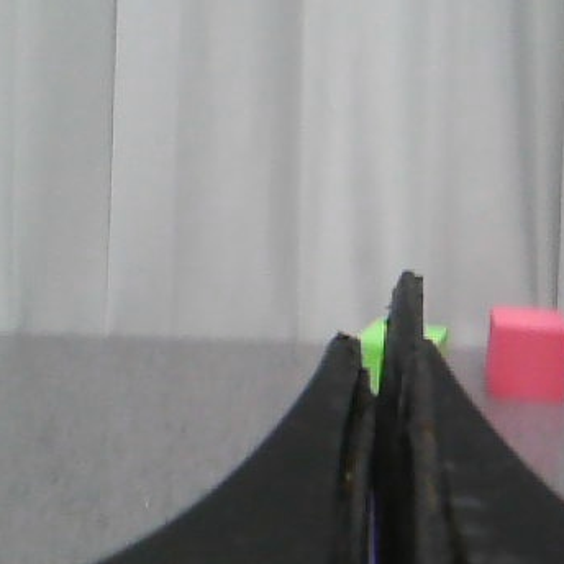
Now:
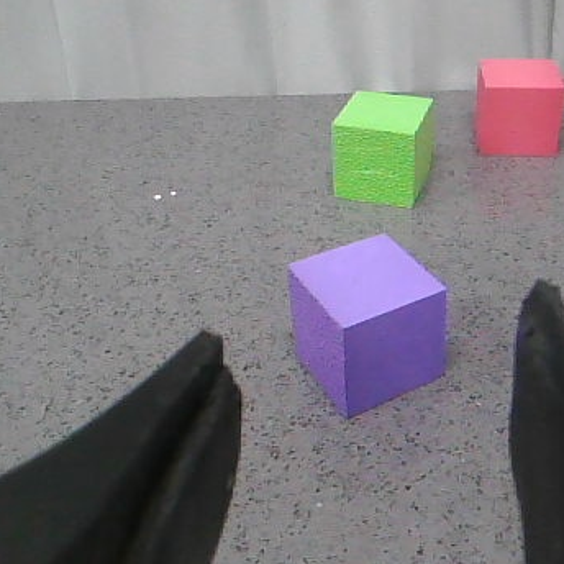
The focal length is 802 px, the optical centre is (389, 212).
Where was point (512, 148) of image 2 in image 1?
[521, 390]
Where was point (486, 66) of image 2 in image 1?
[497, 311]
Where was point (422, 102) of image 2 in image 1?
[437, 333]
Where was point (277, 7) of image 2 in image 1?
[308, 258]
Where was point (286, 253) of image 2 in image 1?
hidden
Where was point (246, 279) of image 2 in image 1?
hidden
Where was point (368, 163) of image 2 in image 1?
hidden
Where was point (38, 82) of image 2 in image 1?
[78, 314]
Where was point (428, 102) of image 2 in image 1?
[443, 334]
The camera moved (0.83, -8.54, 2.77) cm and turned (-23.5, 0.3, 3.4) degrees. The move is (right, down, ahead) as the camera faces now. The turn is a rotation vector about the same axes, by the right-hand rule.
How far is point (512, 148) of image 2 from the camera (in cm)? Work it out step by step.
Same point in image 1: (521, 390)
Lens distortion: small
Corrected for the turn = (521, 390) rotated by (23.5, -0.3, -3.4) degrees = (517, 48)
Parallax in y = 48 - 148 = -100 px
Pixels from centre = 48 - 212 = -164 px
Depth = (focal length · move down - pixels from centre · move ahead) / parallax = (802 · (-8.54) - (-164) · 2.77) / (-100) = (-6849.08 - (-454.28)) / (-100) = -6394.8 / (-100) = 63.9 cm
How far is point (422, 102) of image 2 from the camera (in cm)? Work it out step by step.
Same point in image 1: (437, 333)
Lens distortion: small
Corrected for the turn = (437, 333) rotated by (23.5, -0.3, -3.4) degrees = (431, -5)
Parallax in y = -5 - 102 = -107 px
Pixels from centre = -5 - 212 = -217 px
Depth = (focal length · move down - pixels from centre · move ahead) / parallax = (802 · (-8.54) - (-217) · 2.77) / (-107) = (-6849.08 - (-601.09)) / (-107) = -6247.99 / (-107) = 58.4 cm
